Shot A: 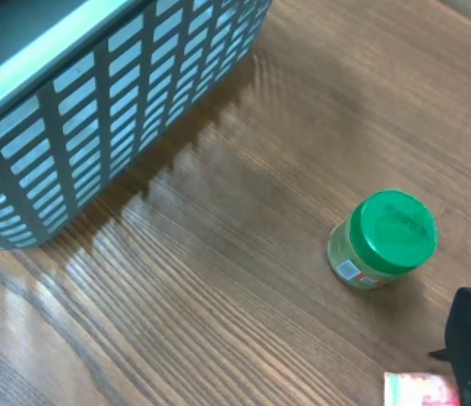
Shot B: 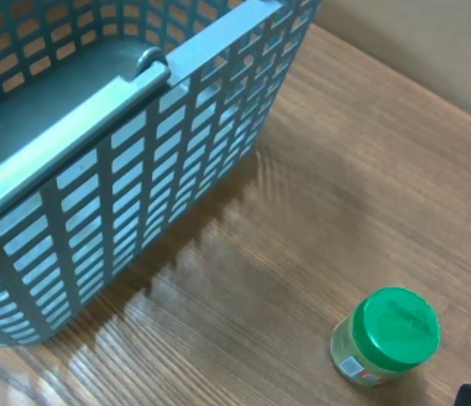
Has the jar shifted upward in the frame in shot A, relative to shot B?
yes
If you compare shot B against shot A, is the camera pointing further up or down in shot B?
up
